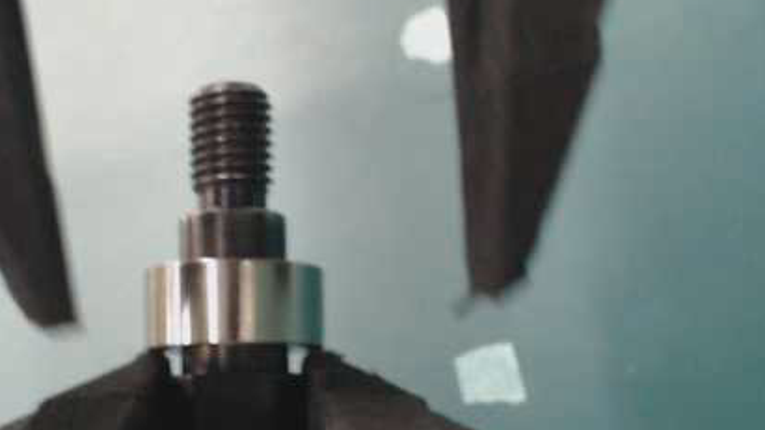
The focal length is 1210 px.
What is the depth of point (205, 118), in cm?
16.1
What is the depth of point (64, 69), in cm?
27.7
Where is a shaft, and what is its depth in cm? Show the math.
Position in the image: (233, 133)
Edge pixels: (148, 332), (321, 326)
Size in pixels = sqrt((321 - 148)^2 + (332 - 326)^2) = 173 px
Physical size: about 2.3 cm
Depth = focal length * physical size / size in pixels = 1210 * 2.3 / 173 = 16.1 cm
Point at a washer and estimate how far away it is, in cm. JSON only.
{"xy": [233, 304], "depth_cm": 15.6}
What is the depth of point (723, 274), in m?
0.22
